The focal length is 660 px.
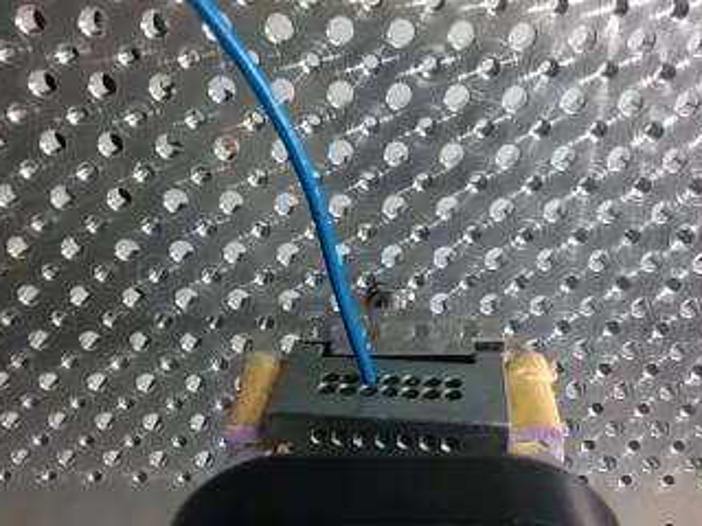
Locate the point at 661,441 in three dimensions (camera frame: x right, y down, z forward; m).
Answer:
(0.139, 0.080, 0.288)

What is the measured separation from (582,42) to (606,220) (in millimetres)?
66

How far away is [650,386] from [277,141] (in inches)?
7.33

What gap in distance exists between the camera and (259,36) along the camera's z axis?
223 mm

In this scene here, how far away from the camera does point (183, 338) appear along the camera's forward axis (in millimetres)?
273

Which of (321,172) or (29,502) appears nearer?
(321,172)

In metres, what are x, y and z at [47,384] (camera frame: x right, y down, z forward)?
(-0.127, 0.051, 0.285)

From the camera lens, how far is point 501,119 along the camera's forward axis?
0.233 meters

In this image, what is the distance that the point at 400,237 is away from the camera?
25.2 cm

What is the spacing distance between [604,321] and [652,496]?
0.101 meters

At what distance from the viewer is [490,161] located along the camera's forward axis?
0.785 ft

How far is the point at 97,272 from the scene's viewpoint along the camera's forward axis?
26.2 centimetres

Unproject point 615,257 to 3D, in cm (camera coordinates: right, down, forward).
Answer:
(10.3, -0.2, 25.3)

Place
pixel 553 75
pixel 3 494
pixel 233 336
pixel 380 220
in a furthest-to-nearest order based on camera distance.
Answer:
1. pixel 3 494
2. pixel 233 336
3. pixel 380 220
4. pixel 553 75

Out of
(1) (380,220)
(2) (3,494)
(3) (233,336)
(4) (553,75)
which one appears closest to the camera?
(4) (553,75)

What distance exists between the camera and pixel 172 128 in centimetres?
23.7

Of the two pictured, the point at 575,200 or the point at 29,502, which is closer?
the point at 575,200

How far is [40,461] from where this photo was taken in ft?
0.984

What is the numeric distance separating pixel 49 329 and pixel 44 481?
8.0cm

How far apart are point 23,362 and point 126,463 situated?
63 mm

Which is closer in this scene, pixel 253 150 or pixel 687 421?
pixel 253 150

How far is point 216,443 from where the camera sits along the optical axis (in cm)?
29.3

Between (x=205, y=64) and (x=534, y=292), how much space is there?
5.85 inches
